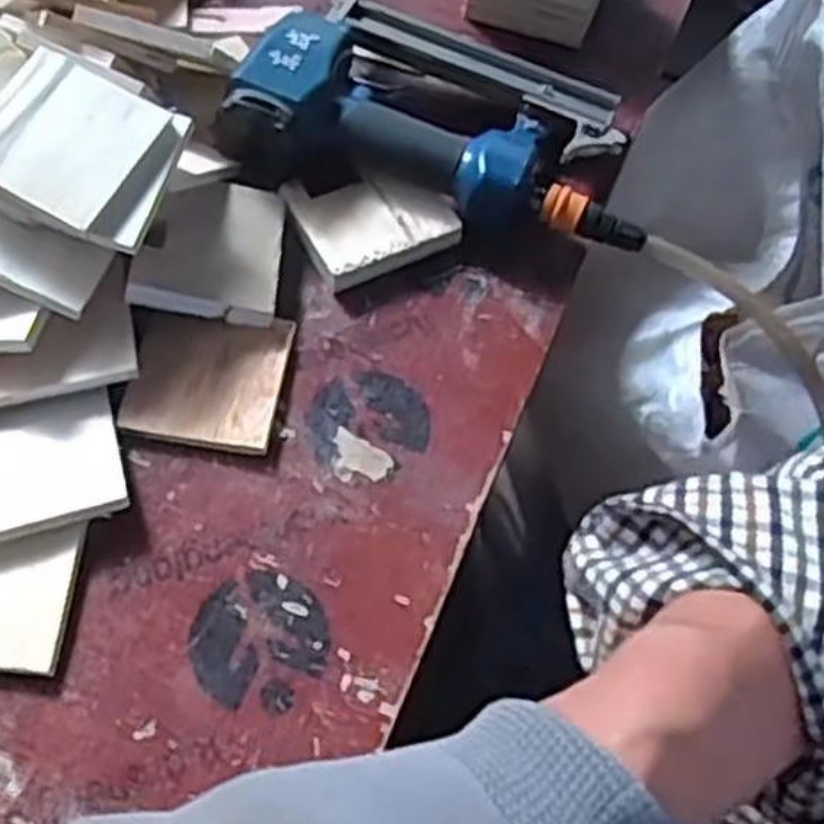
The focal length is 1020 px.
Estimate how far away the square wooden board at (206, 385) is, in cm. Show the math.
Edge pixels: (128, 383), (280, 409)
Physical span ~ 8.8 cm
Span in the image = sqrt((280 - 128)**2 + (409 - 383)**2) = 154 px
Depth = focal length * physical span / span in the image = 1020 * 8.8 / 154 = 58.3 cm
